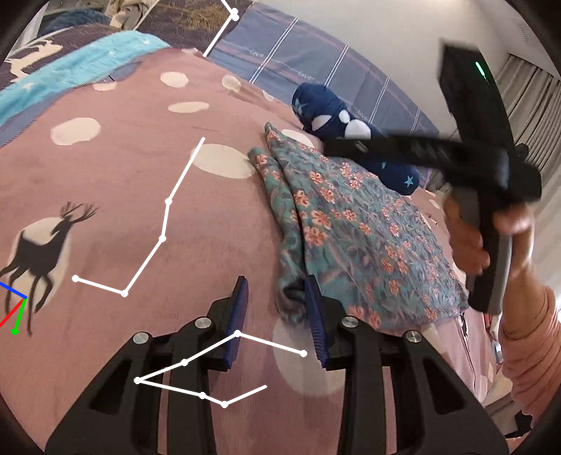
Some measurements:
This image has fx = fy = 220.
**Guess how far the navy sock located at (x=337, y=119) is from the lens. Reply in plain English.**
It's roughly 396 millimeters from the lens.

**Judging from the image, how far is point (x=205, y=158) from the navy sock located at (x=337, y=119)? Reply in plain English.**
About 319 millimeters.

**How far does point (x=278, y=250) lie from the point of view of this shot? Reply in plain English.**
Roughly 159 millimeters from the viewpoint.

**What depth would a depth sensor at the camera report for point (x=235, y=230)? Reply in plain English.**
152 millimeters, roughly.

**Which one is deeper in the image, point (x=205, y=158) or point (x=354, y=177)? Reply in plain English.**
Point (x=354, y=177) is more distant.

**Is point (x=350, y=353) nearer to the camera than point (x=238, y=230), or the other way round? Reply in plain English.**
Point (x=350, y=353) is in front.

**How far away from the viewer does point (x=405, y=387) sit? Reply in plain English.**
That's 48 millimeters.

